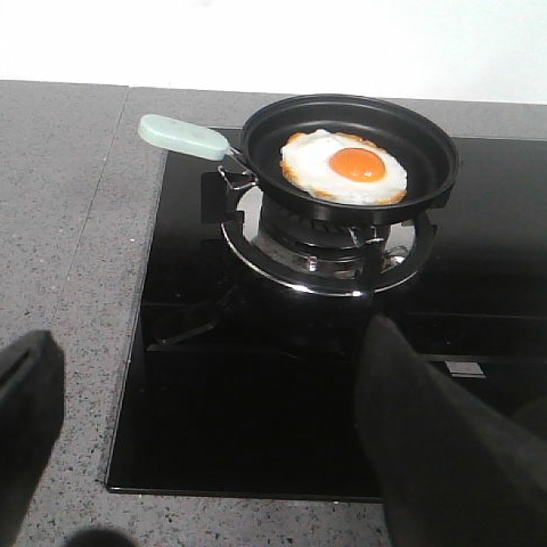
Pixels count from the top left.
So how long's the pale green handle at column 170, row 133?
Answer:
About 64 mm.
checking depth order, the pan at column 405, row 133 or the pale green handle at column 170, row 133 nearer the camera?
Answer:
The pale green handle.
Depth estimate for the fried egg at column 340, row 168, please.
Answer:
About 422 mm.
